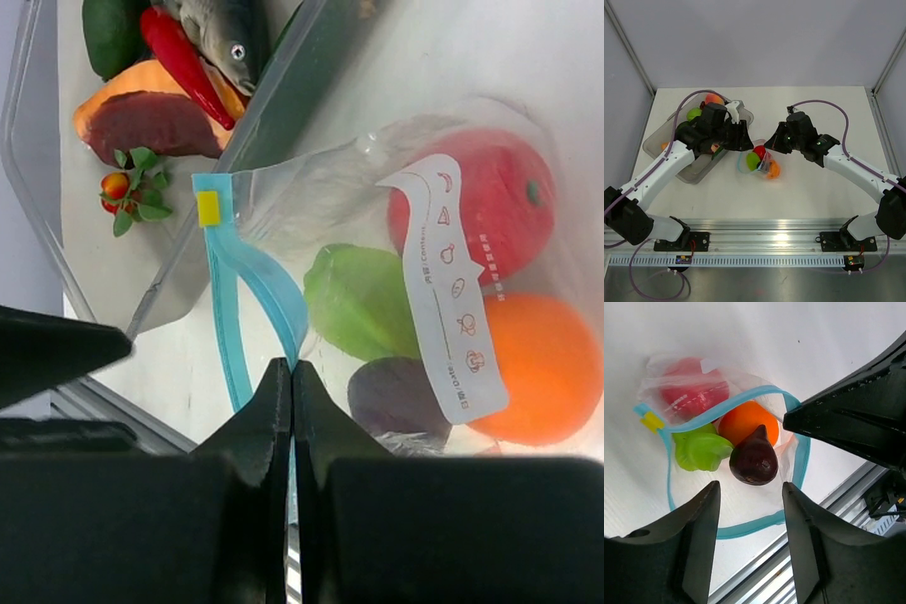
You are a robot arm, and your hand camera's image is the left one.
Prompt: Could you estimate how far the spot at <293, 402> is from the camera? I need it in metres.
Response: It's roughly 0.109 metres from the lens.

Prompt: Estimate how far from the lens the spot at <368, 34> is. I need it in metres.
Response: It's roughly 0.323 metres from the lens.

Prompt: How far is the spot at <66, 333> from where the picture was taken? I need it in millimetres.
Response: Somewhere near 173 millimetres.

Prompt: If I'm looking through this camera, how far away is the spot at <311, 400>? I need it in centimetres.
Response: It's about 10.7 centimetres away.

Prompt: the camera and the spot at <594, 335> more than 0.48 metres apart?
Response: No.

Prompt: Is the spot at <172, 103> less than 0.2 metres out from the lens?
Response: No.

